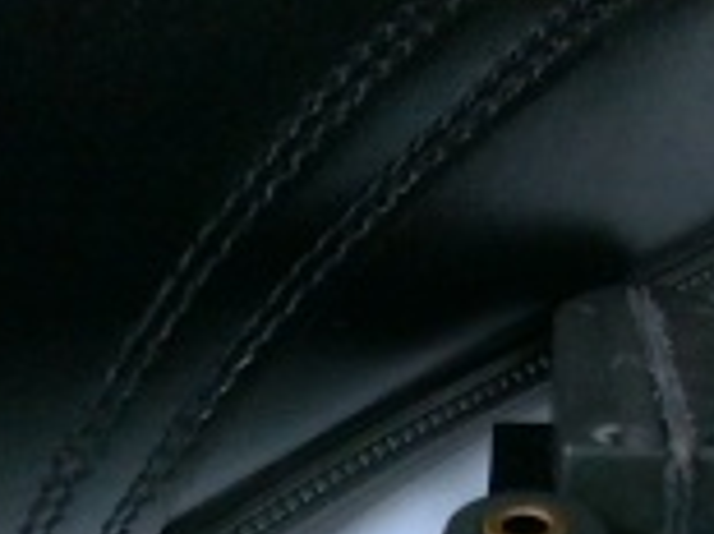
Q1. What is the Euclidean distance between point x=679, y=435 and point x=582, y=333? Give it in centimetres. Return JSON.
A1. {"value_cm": 1.6}

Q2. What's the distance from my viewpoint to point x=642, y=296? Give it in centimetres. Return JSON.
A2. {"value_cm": 9.2}

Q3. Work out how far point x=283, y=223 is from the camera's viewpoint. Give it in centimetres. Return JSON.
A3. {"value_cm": 7.3}

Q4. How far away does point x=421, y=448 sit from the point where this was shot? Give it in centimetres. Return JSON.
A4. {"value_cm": 9.2}

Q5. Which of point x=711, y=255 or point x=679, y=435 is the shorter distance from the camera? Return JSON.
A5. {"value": "point x=679, y=435"}

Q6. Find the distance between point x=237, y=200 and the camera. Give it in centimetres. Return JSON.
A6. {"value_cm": 7.0}

